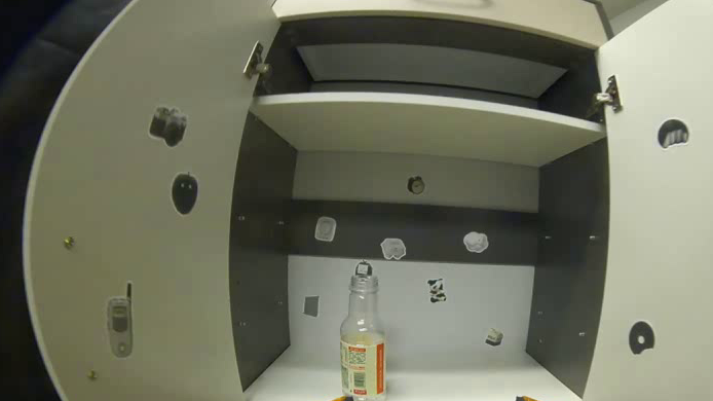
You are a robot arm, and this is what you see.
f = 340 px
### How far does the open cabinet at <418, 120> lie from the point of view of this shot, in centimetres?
Looks like 44.5 cm.

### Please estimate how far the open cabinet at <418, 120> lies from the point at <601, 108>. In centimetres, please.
roughly 25.7 cm

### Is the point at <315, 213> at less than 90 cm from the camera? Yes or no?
yes

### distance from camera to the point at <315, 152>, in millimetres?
Depth: 659 mm.

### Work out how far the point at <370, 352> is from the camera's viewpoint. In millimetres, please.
The point at <370, 352> sits about 360 mm away.

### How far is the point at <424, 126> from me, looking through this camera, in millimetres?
About 465 mm from the camera.

